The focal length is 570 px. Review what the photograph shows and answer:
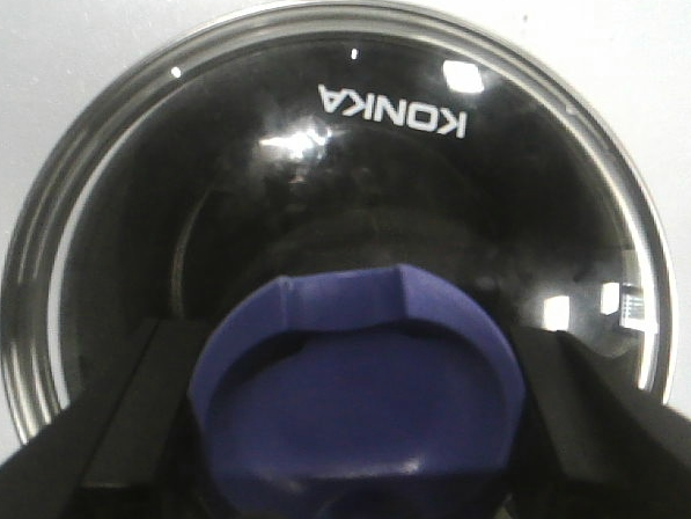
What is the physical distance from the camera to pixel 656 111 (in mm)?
253

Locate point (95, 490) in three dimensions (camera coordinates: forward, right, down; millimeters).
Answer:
(74, -31, 29)

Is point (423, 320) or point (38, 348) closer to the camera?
point (423, 320)

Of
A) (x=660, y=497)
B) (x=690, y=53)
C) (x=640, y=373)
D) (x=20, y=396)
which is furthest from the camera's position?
(x=690, y=53)

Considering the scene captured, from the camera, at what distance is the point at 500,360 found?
8.9cm

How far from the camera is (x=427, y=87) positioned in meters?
0.187

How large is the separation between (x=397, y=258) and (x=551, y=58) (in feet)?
0.414

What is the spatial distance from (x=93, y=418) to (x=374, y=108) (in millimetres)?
136

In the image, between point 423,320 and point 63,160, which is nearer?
point 423,320

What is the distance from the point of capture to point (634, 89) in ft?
0.826

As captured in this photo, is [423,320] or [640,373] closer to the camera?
[423,320]

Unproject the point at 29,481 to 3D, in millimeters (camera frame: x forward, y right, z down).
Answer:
(73, -39, 27)

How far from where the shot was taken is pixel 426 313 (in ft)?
0.278

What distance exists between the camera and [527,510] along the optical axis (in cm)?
8.6

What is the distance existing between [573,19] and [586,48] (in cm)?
1.4

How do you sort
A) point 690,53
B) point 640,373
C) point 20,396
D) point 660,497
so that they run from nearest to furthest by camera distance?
point 660,497 → point 20,396 → point 640,373 → point 690,53

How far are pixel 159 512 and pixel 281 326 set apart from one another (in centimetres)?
2.9

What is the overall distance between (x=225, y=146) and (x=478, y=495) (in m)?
0.136

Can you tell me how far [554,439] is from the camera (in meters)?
0.084

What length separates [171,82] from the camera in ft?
0.581

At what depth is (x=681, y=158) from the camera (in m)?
0.256

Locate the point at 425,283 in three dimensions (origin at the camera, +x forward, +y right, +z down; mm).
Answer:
(88, 12, 4)

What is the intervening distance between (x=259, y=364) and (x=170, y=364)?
1.8cm
